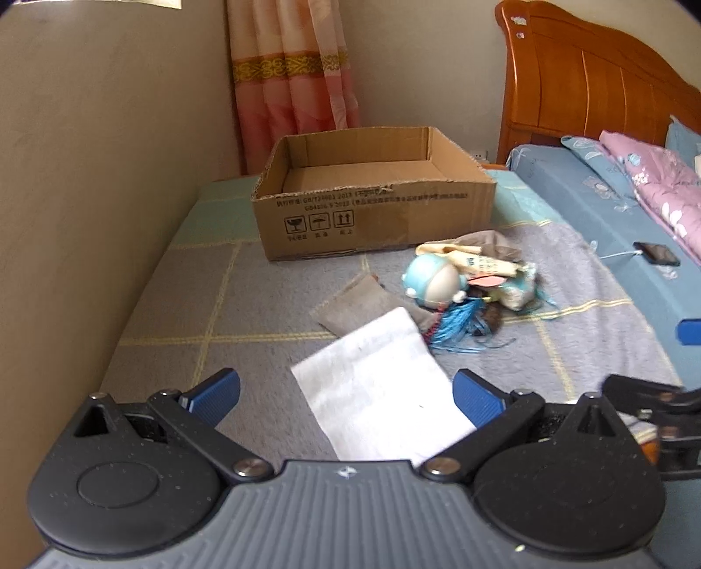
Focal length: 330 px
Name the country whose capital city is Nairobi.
Kenya
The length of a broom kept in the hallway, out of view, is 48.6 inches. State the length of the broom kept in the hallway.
48.6 inches
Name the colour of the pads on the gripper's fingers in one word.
Blue
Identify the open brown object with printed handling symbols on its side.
It is a cardboard box.
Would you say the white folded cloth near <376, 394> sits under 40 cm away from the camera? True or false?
True
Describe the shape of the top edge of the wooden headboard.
The top edge of the headboard is curved.
